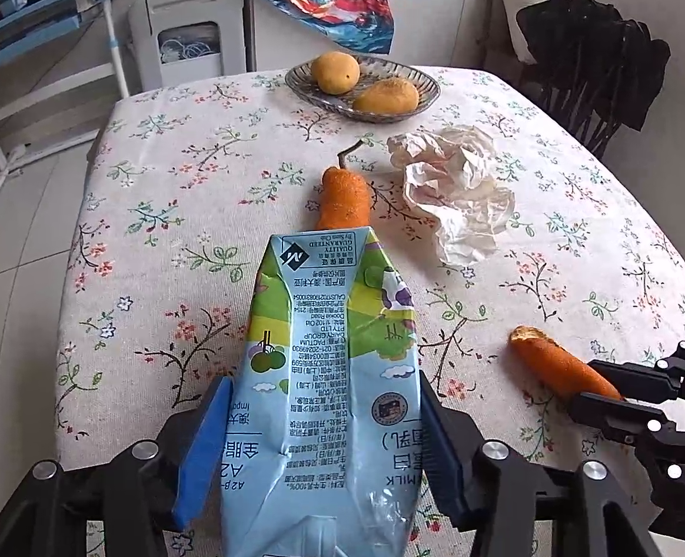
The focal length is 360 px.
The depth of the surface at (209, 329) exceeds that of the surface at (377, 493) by 8.1 centimetres.
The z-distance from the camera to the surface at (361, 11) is 94.9 centimetres.
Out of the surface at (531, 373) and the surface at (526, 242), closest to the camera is the surface at (531, 373).
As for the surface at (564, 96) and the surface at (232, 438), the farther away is the surface at (564, 96).
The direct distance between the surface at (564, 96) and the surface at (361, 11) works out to 77.2 centimetres.
